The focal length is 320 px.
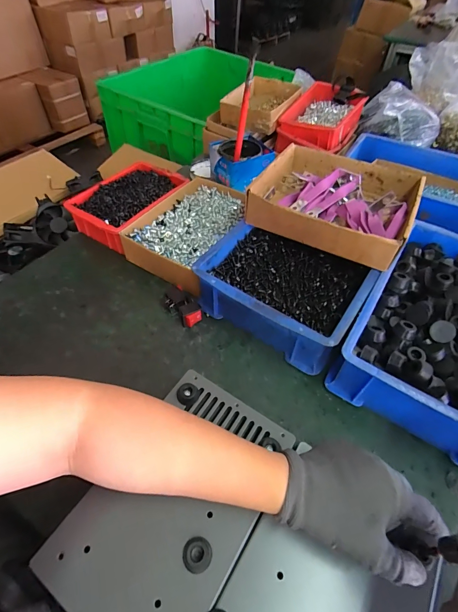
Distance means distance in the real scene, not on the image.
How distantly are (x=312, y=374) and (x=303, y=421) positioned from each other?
6.0cm

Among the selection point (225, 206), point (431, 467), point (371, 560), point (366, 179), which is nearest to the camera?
point (371, 560)

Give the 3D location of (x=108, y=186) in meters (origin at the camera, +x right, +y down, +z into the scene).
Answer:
(-0.220, -0.217, 0.576)

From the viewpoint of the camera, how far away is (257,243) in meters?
0.494

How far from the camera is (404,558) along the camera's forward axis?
0.871ft

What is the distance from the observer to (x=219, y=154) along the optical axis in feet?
1.965

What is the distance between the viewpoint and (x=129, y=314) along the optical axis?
0.470 m

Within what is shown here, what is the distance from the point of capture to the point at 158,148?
99.4cm

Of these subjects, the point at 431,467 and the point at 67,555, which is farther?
the point at 431,467

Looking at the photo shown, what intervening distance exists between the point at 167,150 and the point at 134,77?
492 millimetres

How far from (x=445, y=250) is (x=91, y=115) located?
261.2 centimetres

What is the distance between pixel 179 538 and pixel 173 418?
0.115 meters

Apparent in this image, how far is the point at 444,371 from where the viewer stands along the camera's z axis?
0.361 meters

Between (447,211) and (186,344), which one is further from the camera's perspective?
(447,211)

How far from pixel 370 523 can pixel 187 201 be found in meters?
0.525

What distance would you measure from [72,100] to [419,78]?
6.766 feet

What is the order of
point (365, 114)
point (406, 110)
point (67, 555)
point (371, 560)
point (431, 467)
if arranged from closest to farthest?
point (371, 560) < point (67, 555) < point (431, 467) < point (406, 110) < point (365, 114)

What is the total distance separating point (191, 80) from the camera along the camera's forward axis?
4.223ft

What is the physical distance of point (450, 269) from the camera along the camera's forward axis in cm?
42.8

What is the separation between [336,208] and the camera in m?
0.478

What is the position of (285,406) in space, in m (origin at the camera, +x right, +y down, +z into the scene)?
(0.069, 0.121, 0.392)

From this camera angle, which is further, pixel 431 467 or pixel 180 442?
pixel 431 467

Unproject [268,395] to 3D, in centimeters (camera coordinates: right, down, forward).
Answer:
(4.9, 11.1, 39.9)
